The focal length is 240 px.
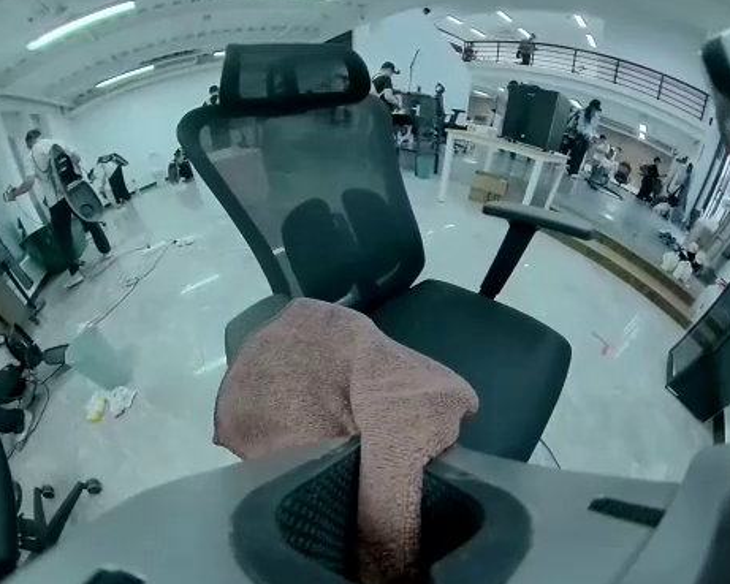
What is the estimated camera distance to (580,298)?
1345 millimetres

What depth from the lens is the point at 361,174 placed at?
24.33 inches

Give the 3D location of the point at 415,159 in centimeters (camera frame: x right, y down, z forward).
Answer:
(75.5, -204.9, 344.0)

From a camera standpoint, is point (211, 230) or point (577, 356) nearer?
point (577, 356)

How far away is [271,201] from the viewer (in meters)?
0.501

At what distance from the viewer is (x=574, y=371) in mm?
944

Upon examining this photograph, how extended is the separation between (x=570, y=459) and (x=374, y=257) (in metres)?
1.111

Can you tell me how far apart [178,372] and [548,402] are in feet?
4.932

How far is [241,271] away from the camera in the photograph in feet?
5.428

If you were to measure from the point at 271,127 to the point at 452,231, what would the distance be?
185.8 centimetres

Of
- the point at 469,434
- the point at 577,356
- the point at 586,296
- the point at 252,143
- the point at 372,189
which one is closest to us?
the point at 469,434

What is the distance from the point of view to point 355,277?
0.635 m

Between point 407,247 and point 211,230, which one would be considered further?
point 211,230

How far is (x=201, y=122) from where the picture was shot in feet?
1.305

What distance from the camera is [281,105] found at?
467 millimetres

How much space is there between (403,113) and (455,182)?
1543 mm

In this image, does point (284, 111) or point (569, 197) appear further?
point (569, 197)

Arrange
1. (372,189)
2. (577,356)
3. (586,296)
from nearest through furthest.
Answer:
(372,189) → (577,356) → (586,296)

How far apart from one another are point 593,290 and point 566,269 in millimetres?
272

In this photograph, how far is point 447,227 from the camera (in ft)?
6.960

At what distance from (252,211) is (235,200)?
43 mm

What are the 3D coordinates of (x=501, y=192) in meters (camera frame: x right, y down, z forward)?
(1.543, -1.181, 2.469)

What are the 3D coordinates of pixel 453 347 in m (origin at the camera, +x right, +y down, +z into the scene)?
(0.201, 0.123, 0.512)
